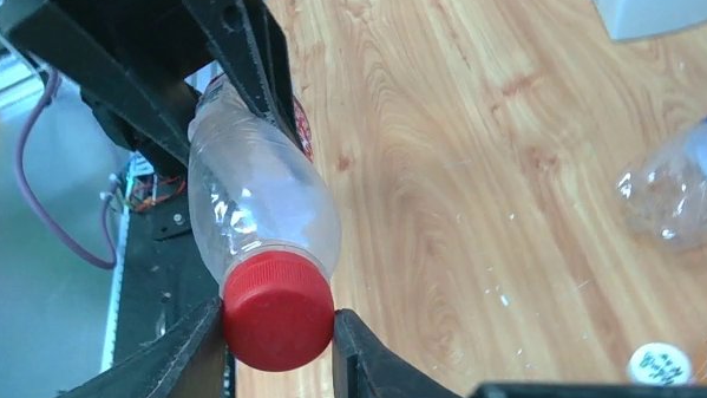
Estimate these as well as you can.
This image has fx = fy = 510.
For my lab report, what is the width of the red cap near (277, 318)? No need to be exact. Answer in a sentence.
Width-wise, the red cap near (277, 318) comes in at 30 millimeters.

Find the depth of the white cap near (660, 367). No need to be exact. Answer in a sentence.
The distance from the camera to the white cap near (660, 367) is 288 millimeters.

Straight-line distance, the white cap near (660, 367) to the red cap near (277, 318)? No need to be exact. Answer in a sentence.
The segment joining the white cap near (660, 367) and the red cap near (277, 318) has a length of 268 millimeters.

